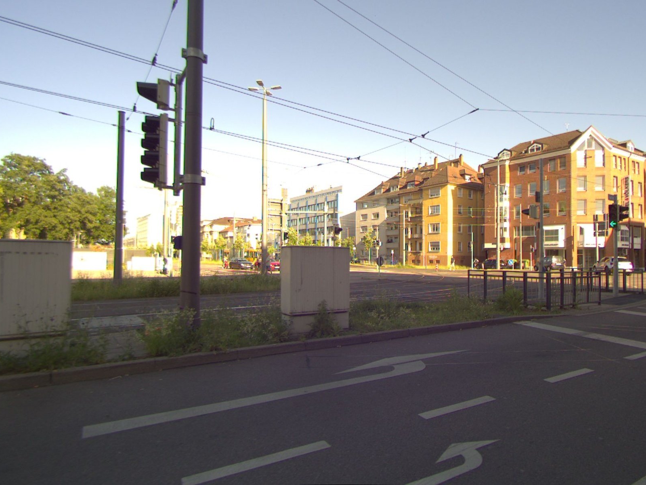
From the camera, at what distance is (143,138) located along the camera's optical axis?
6.99 meters

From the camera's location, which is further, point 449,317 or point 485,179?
point 485,179

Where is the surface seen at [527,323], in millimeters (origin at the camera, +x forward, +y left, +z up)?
(7346, -3912, -1476)

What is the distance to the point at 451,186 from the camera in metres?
72.6

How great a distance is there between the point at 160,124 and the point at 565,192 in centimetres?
6197

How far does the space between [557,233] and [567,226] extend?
5.12 feet

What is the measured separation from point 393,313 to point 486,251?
6348 cm

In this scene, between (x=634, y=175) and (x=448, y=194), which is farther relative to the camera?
(x=448, y=194)

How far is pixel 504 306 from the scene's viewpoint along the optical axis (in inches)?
367

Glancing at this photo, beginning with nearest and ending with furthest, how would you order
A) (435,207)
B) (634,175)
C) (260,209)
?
(260,209) < (634,175) < (435,207)

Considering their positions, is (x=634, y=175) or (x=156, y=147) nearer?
(x=156, y=147)

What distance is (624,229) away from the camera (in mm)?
55540

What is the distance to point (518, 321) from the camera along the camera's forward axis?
7.41 metres

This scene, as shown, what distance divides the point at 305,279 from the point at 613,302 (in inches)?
353

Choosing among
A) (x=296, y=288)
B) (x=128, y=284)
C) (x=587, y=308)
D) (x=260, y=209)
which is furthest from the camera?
(x=260, y=209)

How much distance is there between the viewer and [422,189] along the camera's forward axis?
3009 inches

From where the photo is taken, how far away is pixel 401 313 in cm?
824

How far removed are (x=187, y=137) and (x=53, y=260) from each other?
229 centimetres

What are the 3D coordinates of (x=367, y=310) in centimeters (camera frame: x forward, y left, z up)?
(849, -96, -141)

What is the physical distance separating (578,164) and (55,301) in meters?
65.2

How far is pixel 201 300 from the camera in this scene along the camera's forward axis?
7.09 metres

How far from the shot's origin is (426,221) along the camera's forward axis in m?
75.4

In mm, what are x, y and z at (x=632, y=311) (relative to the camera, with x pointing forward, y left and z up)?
(8890, -7251, -1550)
